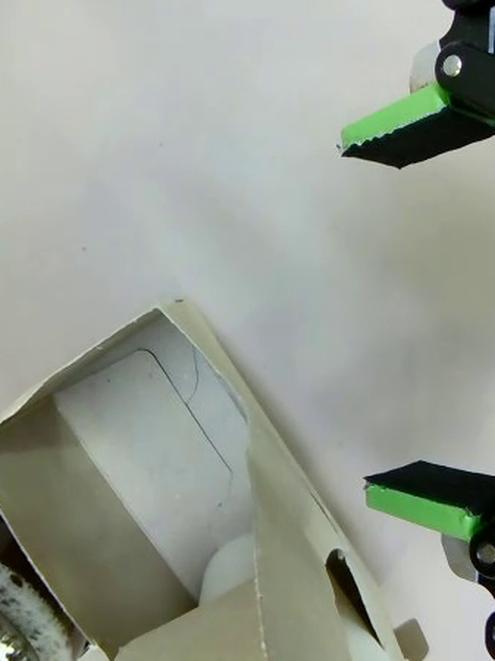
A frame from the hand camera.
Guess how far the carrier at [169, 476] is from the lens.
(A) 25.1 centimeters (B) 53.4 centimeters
A
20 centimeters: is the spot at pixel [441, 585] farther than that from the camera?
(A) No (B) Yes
B
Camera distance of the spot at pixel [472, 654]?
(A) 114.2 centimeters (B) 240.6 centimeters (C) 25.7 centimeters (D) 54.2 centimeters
C
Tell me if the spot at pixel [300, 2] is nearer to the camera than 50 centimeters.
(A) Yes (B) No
A
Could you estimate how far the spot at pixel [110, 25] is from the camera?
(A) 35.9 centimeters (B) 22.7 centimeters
B
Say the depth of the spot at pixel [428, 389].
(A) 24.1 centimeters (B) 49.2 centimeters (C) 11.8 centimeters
A
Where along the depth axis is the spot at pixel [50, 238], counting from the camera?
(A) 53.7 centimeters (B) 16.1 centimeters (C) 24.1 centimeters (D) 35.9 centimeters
C
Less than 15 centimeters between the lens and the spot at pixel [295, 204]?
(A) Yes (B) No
B
